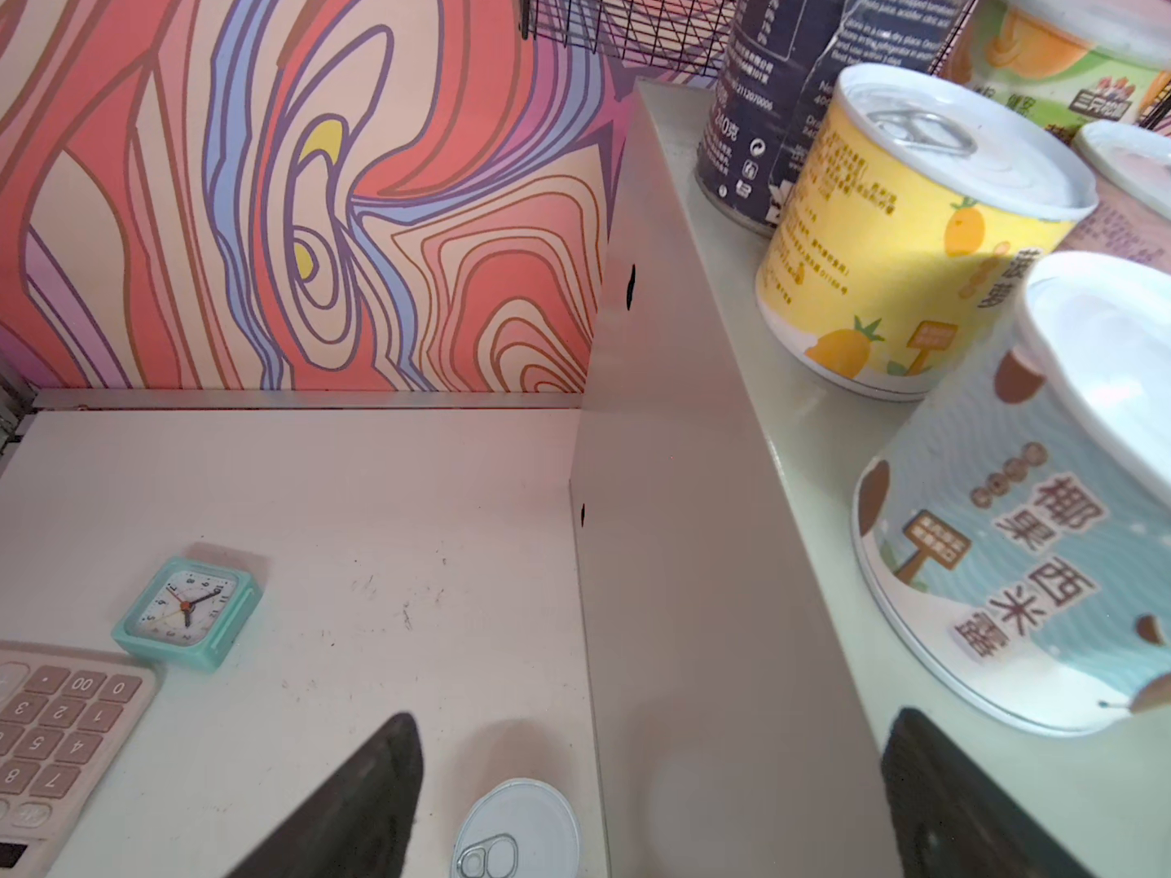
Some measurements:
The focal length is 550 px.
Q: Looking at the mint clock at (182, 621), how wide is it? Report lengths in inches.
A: Somewhere near 2.8 inches.
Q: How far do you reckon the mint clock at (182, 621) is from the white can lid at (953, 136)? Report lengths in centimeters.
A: Looks like 51.4 centimeters.
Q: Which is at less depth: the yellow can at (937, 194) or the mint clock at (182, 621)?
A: The yellow can is in front.
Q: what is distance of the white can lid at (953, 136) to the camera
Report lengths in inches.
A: 6.0 inches, roughly.
